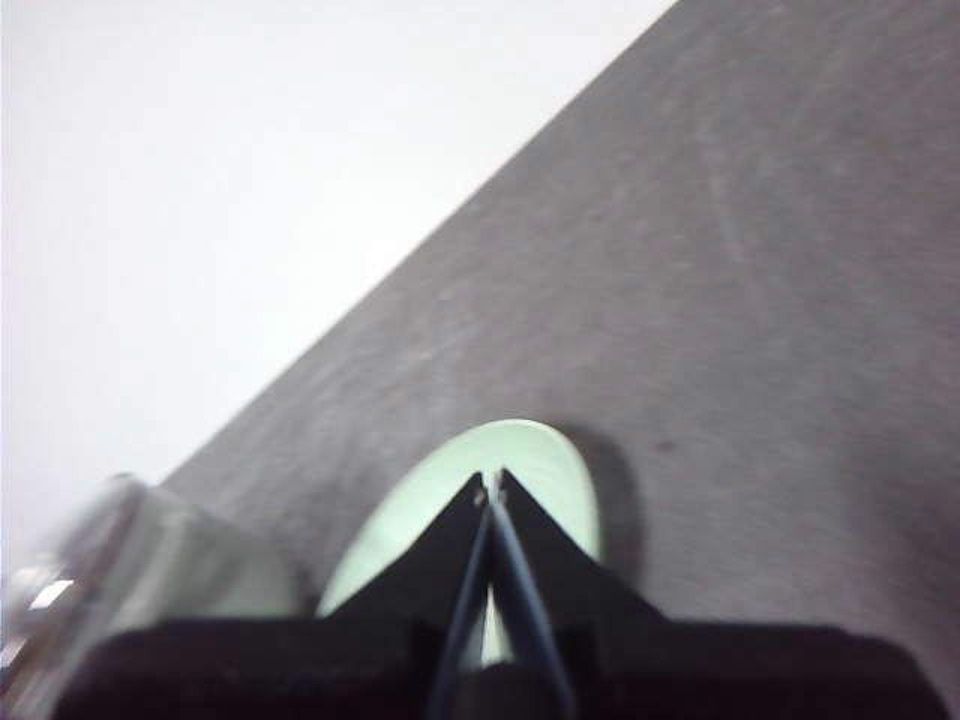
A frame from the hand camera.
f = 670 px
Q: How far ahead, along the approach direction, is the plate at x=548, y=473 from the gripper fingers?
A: 17.9 cm.
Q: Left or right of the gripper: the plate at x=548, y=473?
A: Right.
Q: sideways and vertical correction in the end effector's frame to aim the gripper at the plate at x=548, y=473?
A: Right: 2.9 cm and down: 10.4 cm.
